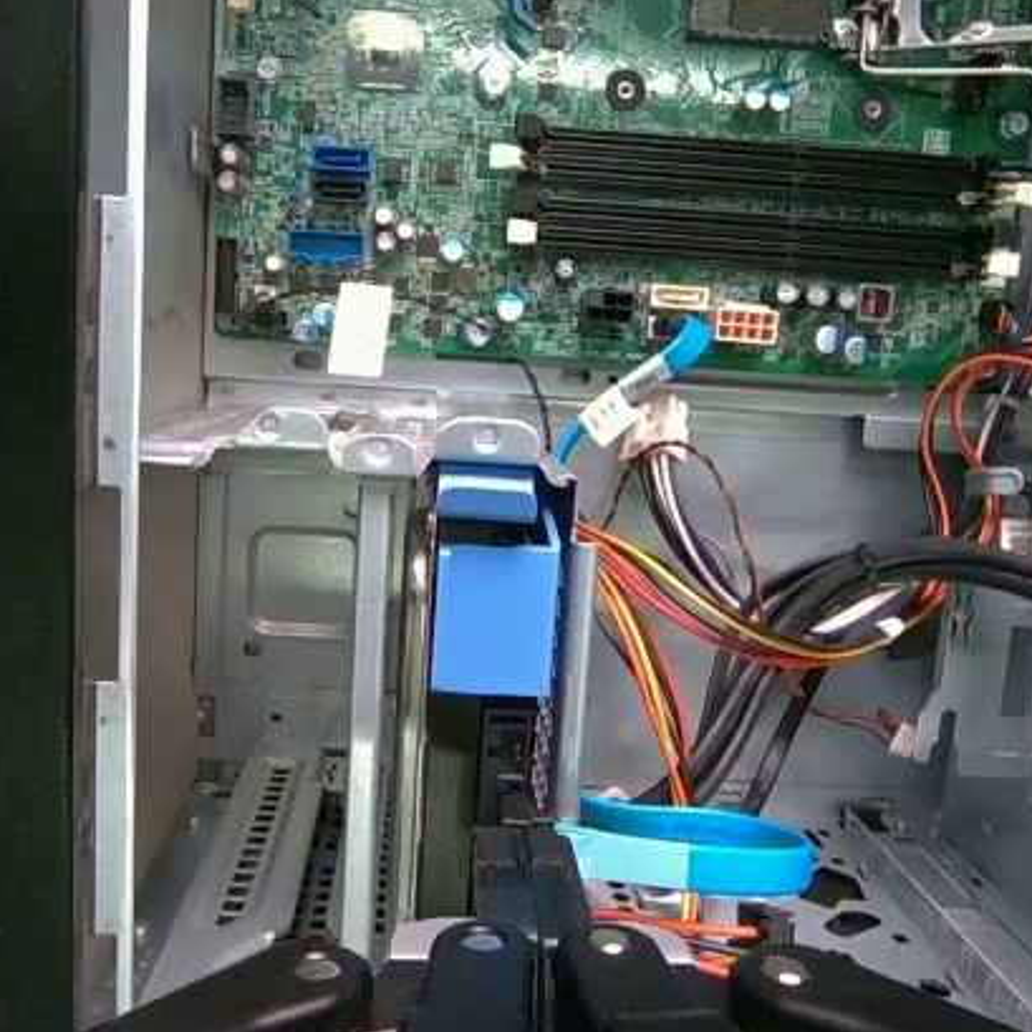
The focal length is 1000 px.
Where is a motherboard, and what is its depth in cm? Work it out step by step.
Pixel: (561, 107)
Edge pixels: (218, 95), (1027, 133)
Size in pixels = √((1027 - 218)² + (133 - 95)²) = 810 px
Physical size ≈ 24.4 cm
Depth = focal length × physical size / size in pixels = 1000 × 24.4 / 810 = 30.1 cm
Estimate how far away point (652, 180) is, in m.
0.298
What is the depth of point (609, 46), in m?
0.297
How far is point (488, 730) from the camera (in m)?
0.181
